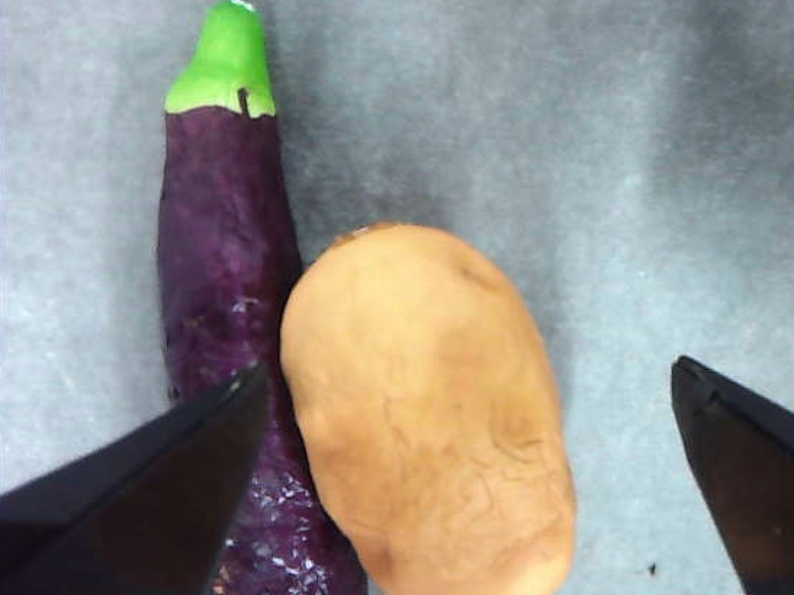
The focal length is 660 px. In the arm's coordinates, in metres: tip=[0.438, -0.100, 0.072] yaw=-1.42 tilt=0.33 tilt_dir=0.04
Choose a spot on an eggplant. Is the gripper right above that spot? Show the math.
Eggplant: at (237, 261)
Spot straight below the gripper: (471, 376)
Error right in the image ≈ -0.054 m
Error up in the image ≈ 0.023 m
Image right, in the arm's axes = (cos(yaw), sin(yaw)) = (cos(-1.42), sin(-1.42)) = (0.150, -0.989)
Image up, in the arm's axes = (-sin(yaw), cos(yaw)) = (0.989, 0.150)
Move = error right × image right + error up × image up = -0.054 × (0.150, -0.989) + 0.023 × (0.989, 0.150) = (0.015, 0.057) m
Goal = tip + move = (0.438, -0.100) + (0.015, 0.057) = (0.453, -0.043) m
Length of the move = √(0.015² + 0.057²) = 0.059 m
Lined up (within 0.02 m)? 0.059 ≥ 0.02, so no
